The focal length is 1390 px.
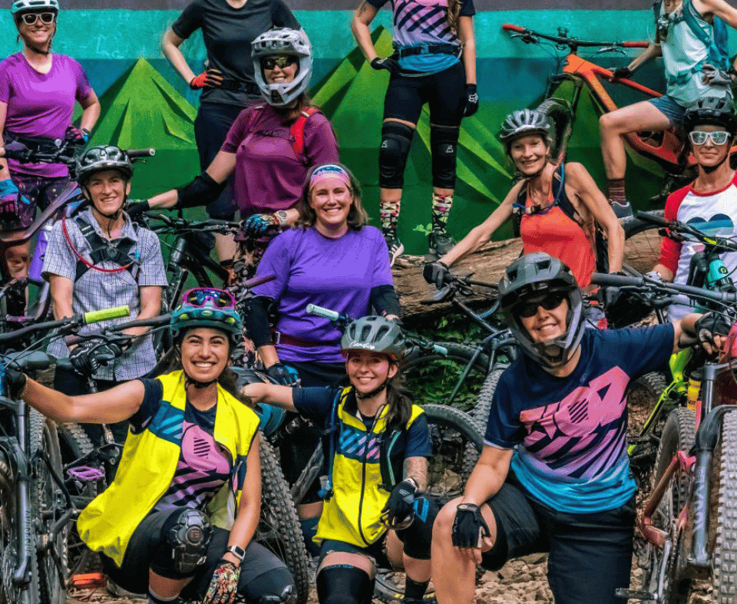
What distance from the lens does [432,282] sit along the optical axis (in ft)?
23.8

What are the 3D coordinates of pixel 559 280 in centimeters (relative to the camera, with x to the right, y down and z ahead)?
(71, -8, 518)

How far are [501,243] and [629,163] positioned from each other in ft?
4.30

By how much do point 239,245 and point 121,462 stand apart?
218cm

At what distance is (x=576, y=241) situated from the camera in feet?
23.6

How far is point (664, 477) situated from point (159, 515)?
1974 mm

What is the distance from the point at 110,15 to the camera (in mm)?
9371

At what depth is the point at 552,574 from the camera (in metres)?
5.60

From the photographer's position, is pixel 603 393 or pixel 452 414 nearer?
pixel 603 393

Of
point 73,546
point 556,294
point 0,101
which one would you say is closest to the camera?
point 556,294

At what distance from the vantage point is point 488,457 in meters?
5.42

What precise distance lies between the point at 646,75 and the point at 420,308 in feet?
7.91

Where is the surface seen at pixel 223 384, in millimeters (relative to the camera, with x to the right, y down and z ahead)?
(-604, 340, 5757)

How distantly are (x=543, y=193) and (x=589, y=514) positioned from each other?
7.26 feet

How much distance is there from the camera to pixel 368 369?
5.86m

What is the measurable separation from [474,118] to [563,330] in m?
4.53

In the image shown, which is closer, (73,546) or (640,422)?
(73,546)

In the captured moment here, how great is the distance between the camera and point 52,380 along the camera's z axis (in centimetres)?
623

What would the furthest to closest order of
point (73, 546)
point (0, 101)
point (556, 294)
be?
point (0, 101)
point (73, 546)
point (556, 294)

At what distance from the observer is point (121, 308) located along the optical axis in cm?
501

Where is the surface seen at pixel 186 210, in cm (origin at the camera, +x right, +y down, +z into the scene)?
(-127, -64, 959)

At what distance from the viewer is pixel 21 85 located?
7.71 metres

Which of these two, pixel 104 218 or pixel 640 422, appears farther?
pixel 640 422
